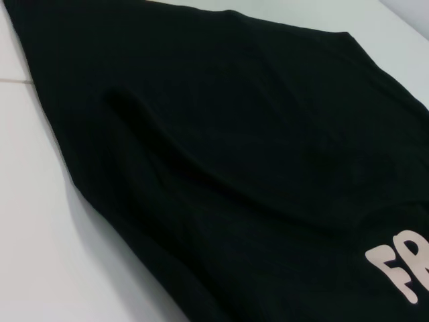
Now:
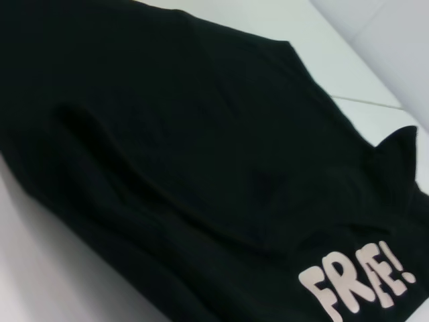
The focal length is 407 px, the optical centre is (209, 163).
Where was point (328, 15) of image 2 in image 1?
[422, 23]
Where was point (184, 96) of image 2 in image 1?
[281, 129]
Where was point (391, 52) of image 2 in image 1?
out of view
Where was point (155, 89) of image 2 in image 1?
[251, 125]
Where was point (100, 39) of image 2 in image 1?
[193, 80]
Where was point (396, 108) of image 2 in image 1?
out of view
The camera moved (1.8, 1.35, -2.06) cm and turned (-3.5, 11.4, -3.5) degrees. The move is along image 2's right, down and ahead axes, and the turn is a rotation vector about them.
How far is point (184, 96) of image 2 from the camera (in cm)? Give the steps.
In image 1: (281, 129)
Lens distortion: small
Corrected for the turn = (281, 129) rotated by (3.5, -11.4, 3.5) degrees = (202, 106)
Shift in x = 202 - 184 = 18 px
Pixels from centre = 202 - 209 = -7 px
Depth = (focal length × move right - pixels from centre × move ahead) / shift = (407 × 1.8 - (-7) × (-2.06)) / 18 = (732.6 - 14.42) / 18 = 718.18 / 18 = 39.9 cm
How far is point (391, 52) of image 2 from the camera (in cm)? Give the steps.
In image 1: out of view, so can't triangulate
Depth by eye ≈ 90.6 cm
